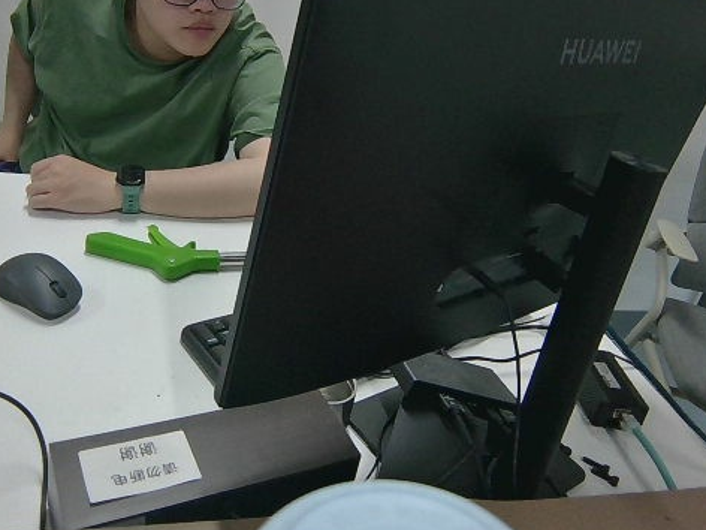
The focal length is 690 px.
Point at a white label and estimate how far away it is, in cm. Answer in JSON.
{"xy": [145, 464], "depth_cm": 50.9}
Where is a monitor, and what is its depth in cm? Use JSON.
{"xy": [461, 98], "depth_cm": 44.3}
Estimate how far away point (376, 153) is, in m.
0.425
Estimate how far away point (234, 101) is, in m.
1.083
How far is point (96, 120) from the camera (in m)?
1.090
